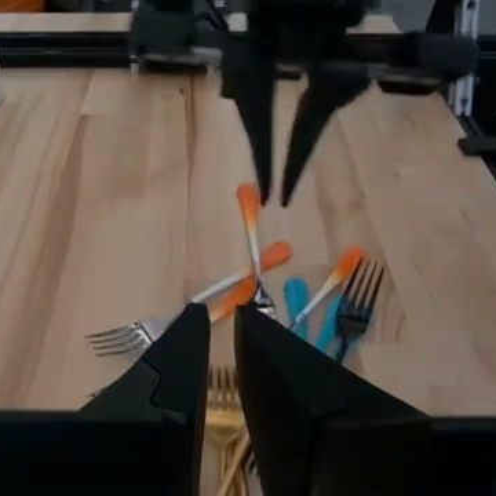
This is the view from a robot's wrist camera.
### Moving sideways, through which edge could the orange-handled fork at (130, 338) leave the frame only after the longer trip: right or left?
Right

### Which object has less sideways clearance from the picture's left border, the orange-handled fork at (130, 338) or the dark fork at (363, 288)?
The orange-handled fork

### If this image were spun half a turn, would the gripper appear left of the blue handle at (295, 287)?
No

### To set a sponge in the opposite half of the image from the dark fork at (363, 288), should the robot put it in the right or left half?
Left

### After a horizontal flip of this photo, the blue handle at (295, 287) would be on which side of the gripper: left or right?
Left

